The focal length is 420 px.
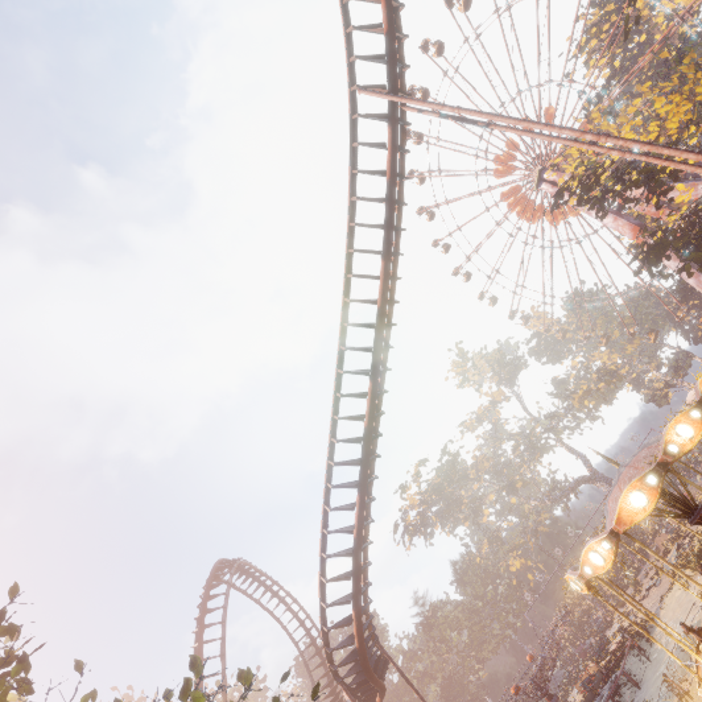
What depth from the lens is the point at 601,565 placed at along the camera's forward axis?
10.8 metres

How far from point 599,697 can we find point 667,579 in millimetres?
13333

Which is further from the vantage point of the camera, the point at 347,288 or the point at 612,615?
the point at 612,615

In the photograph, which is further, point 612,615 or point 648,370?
point 648,370

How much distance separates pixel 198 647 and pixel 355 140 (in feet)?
98.8

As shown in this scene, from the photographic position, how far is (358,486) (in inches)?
654

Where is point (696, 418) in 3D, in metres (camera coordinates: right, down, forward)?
(8.60, 1.66, 10.22)

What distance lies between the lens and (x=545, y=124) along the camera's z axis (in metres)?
9.62

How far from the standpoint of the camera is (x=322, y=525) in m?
16.8

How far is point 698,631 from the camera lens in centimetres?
1194

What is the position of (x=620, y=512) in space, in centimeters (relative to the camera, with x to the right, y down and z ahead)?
(668, 396, 1030)

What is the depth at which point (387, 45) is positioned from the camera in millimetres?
13237

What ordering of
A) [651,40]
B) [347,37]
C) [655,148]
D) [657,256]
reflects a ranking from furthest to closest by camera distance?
[651,40] > [657,256] > [347,37] > [655,148]

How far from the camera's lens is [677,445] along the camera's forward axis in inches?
395

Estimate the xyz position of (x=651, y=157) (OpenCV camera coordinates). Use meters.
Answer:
(7.39, -4.77, 9.92)

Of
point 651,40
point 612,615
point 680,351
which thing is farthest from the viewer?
point 680,351

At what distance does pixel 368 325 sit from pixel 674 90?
27426 millimetres

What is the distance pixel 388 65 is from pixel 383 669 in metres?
25.5

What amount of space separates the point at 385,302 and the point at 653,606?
97.0 ft

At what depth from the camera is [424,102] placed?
1184cm

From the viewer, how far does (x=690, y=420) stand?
10240 mm

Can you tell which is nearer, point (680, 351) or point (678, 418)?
point (678, 418)

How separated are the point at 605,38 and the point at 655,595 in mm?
69353
